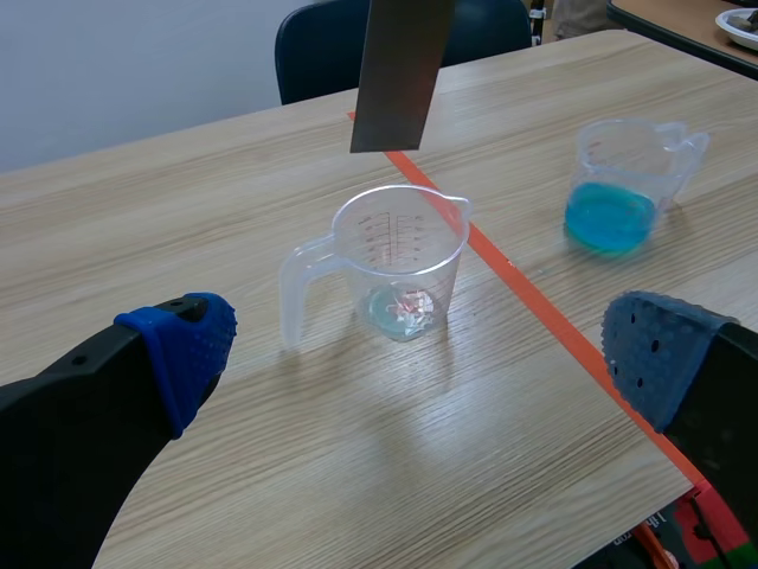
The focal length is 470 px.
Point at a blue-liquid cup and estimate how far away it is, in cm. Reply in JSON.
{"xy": [617, 190], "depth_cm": 37.4}
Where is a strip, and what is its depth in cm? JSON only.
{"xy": [530, 295], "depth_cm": 38.7}
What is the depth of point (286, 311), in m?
0.33
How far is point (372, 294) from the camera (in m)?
0.32
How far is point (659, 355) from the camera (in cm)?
9.2
